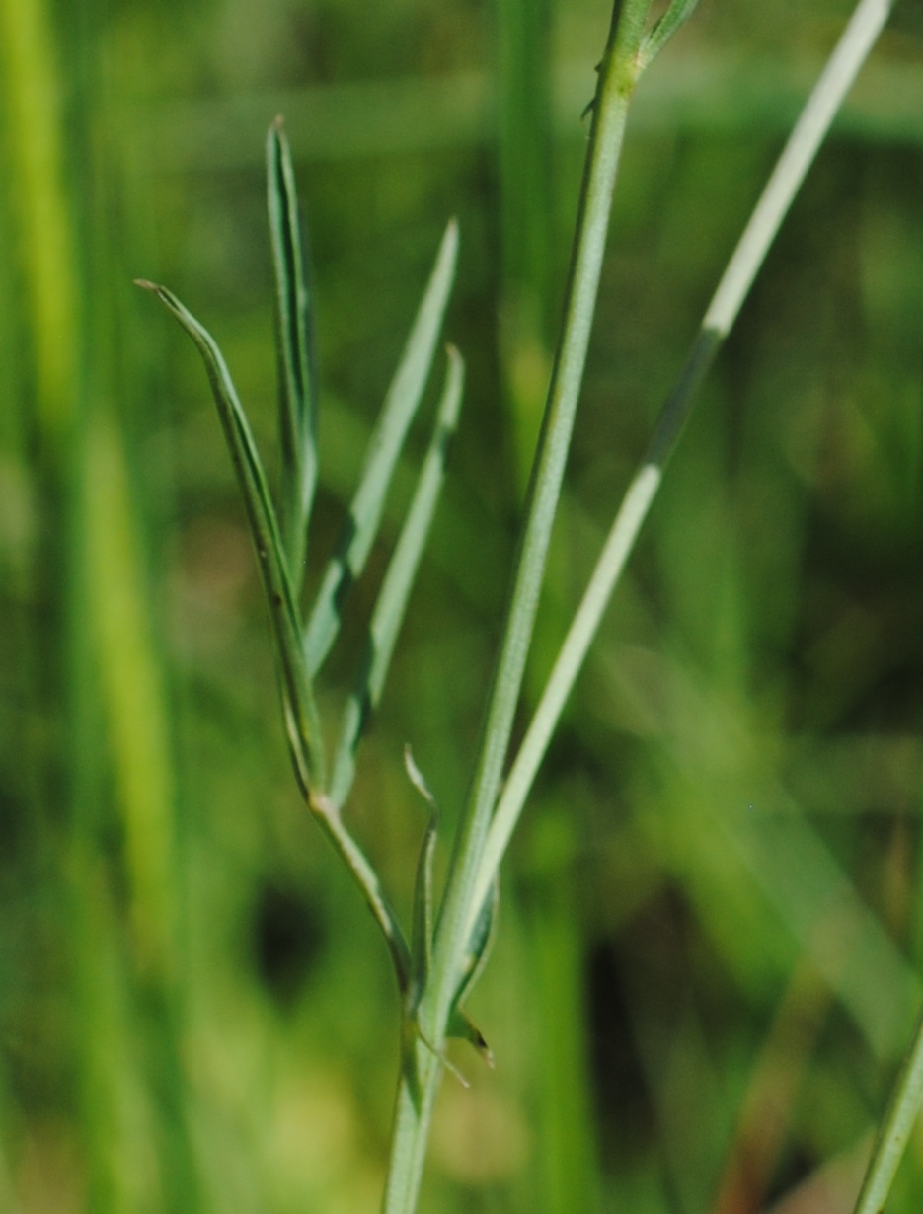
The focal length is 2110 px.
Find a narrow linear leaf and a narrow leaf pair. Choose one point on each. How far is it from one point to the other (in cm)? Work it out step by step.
Narrow linear leaf: at (265, 549), depth ≈ 16.0 cm
Narrow leaf pair: at (357, 526), depth ≈ 17.9 cm
Difference in the image plane ≈ 0.7 cm
Depth difference = 17.9 − 16.0 = 1.9 cm
Total distance = √(difference in the image plane² + depth difference²) = √(0.7² + 1.9²) = 2.0 cm
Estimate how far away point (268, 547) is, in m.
0.159
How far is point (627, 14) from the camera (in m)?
0.145
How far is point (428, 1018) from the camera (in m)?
0.158
